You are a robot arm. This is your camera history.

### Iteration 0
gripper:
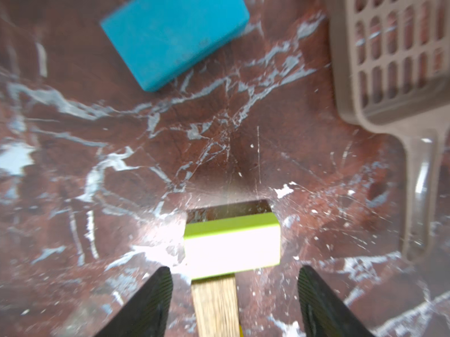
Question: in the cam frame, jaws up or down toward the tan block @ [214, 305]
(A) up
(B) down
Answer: B


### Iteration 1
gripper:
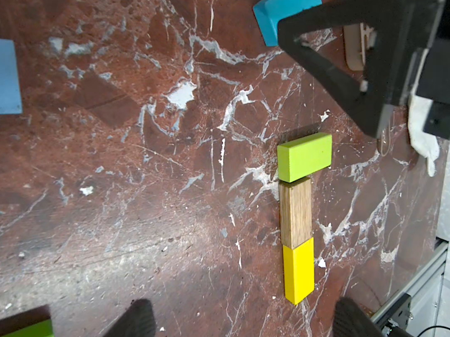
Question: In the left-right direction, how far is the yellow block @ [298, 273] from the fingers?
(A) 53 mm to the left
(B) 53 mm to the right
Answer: B

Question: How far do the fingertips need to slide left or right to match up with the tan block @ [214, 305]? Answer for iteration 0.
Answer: 14 mm to the left

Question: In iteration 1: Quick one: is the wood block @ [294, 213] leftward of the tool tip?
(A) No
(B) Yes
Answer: A

